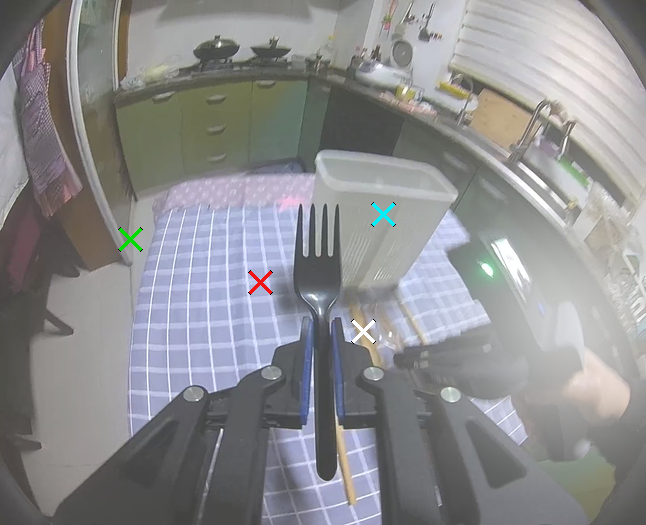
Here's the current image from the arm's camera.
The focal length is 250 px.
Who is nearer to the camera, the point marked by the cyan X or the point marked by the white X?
the point marked by the cyan X

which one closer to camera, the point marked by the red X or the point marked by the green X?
the point marked by the red X

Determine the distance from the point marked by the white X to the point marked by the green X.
146.9 cm

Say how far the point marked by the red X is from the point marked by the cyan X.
17.4 cm

